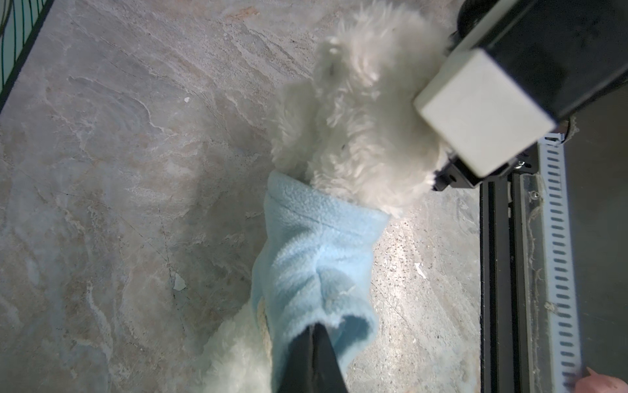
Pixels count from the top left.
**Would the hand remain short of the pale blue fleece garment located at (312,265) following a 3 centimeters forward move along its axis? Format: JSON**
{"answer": false}

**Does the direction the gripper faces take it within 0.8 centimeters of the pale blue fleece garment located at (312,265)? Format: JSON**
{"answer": false}

